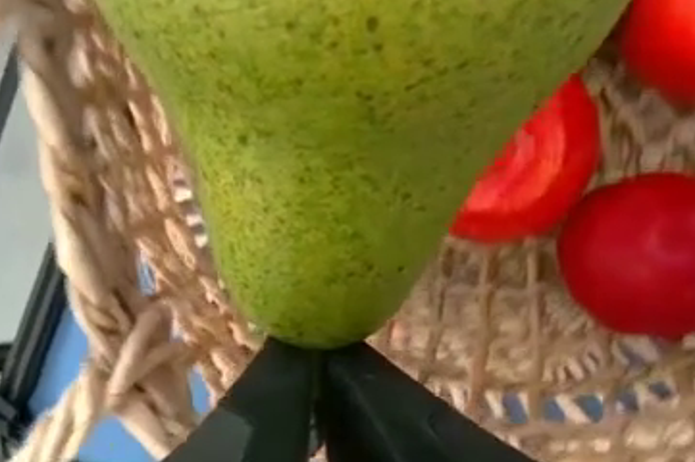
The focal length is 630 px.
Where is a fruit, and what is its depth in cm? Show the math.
Position in the image: (659, 253)
Opposite edges: (639, 175), (677, 338)
Size in the image = √((677 - 639)² + (338 - 175)²) = 167 px
Actual size ≈ 6.5 cm
Distance = focal length · actual size / size in the image = 630 · 6.5 / 167 = 24.5 cm
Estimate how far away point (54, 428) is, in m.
0.15
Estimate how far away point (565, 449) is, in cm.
28.1
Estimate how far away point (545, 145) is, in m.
0.23
